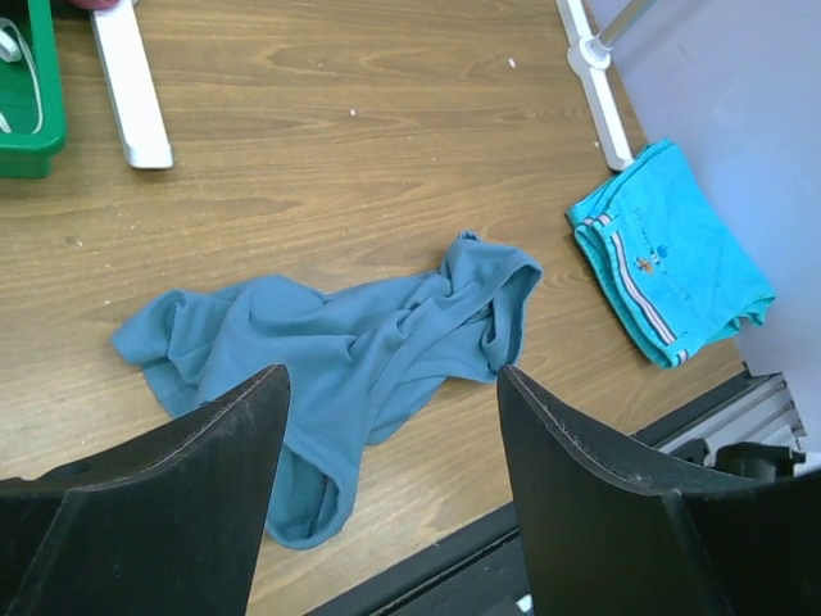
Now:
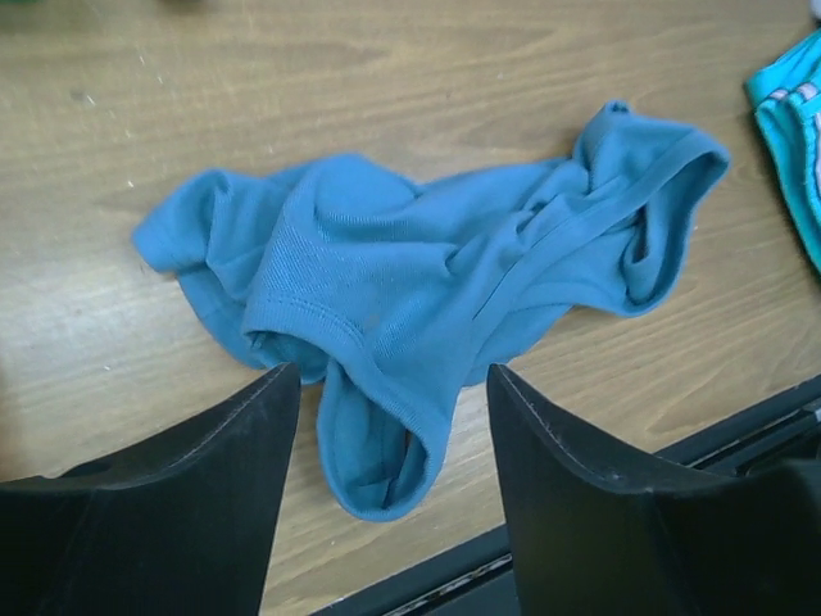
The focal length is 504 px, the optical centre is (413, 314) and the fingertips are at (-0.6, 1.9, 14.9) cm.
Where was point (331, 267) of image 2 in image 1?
[263, 355]
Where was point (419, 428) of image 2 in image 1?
[332, 472]
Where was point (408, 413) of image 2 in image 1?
[324, 462]
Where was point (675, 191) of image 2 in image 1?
[513, 291]
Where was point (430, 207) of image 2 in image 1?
[335, 310]
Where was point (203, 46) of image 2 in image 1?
[165, 203]
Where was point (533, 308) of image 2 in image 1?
[415, 380]
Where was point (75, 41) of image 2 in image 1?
[70, 203]
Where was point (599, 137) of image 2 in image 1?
[455, 257]
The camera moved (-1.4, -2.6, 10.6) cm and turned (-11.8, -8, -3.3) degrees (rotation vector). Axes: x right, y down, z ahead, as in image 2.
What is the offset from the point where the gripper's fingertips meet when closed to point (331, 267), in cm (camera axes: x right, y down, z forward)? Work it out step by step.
Match in image 1: (263, 355)
Lens distortion: small
Without the rotation = (263, 355) rotated by (11.8, 8, 3.3) degrees = (337, 244)
Disparity in y = 244 − 267 = -23 px
Pixels from centre = 244 − 314 = -70 px
Depth = (focal length × move down − pixels from centre × move ahead) / disparity = (504 × (-2.6) − (-70) × 10.6) / (-23) = (-1310.4 − (-742)) / (-23) = -568.4 / (-23) = 24.7 cm
Right of the camera = (x − centre x) × depth / focal length = (331 − 413) × 24.7 / 504 = -4.0 cm
Down from the camera = (y − centre y) × depth / focal length = (267 − 314) × 24.7 / 504 = -2.3 cm
From the fingertips = (right, down, depth) − fingertips = (-4.0, -2.3, 24.7) − (-0.6, 1.9, 14.9) = (-3.4, -4.2, 9.8) cm
Would the fingertips close on that exact spot? no
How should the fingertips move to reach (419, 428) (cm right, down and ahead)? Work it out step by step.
Match in image 1: (332, 472)
Lens distortion: small
Without the rotation = (332, 472) rotated by (11.8, 8, 3.3) degrees = (400, 359)
Disparity in y = 359 − 428 = -69 px
Pixels from centre = 359 − 314 = 45 px
Depth = (focal length × move down − pixels from centre × move ahead) / disparity = (504 × (-2.6) − 45 × 10.6) / (-69) = (-1310.4 − 477) / (-69) = -1787.4 / (-69) = 25.9 cm
Right of the camera = (x − centre x) × depth / focal length = (419 − 413) × 25.9 / 504 = 0.3 cm
Down from the camera = (y − centre y) × depth / focal length = (428 − 314) × 25.9 / 504 = 5.9 cm
From the fingertips = (right, down, depth) − fingertips = (0.3, 5.9, 25.9) − (-0.6, 1.9, 14.9) = (0.9, 4.0, 11.0) cm
Would the fingertips close on that exact spot? no
